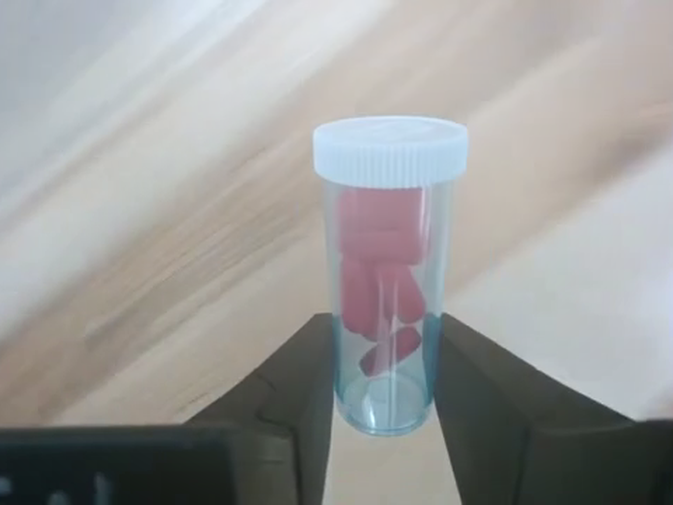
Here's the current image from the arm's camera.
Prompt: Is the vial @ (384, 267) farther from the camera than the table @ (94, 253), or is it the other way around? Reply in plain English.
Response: The table.

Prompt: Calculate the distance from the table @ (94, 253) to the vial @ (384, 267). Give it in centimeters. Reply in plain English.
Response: They're about 8.8 cm apart.

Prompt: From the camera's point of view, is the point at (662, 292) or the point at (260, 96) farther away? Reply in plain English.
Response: It's the point at (662, 292).

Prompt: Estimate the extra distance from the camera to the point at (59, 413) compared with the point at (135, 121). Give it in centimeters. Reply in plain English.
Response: The gap is 2.3 cm.

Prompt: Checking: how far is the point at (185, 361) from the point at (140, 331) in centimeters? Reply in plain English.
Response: Somewhere around 1.6 cm.

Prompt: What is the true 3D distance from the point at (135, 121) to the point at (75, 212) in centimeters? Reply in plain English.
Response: Around 3.0 cm.

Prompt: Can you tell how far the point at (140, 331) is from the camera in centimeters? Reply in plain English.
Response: Close to 13.4 cm.

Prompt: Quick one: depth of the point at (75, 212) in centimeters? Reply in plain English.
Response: Looks like 12.2 cm.

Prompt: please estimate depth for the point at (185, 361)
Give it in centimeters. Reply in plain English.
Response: Maybe 13.9 cm.

